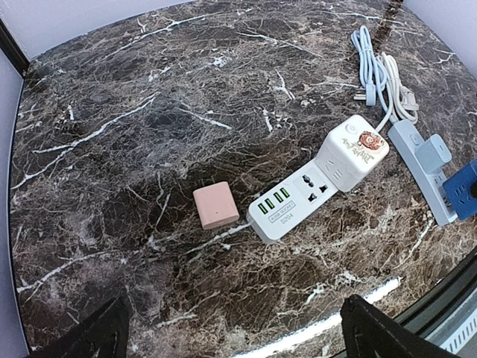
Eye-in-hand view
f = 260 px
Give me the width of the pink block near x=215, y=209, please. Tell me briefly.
Around 4.1cm across.

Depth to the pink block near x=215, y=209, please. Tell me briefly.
The depth is 27.6cm.

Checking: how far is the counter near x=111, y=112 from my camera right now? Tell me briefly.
It's roughly 35.8cm from the lens.

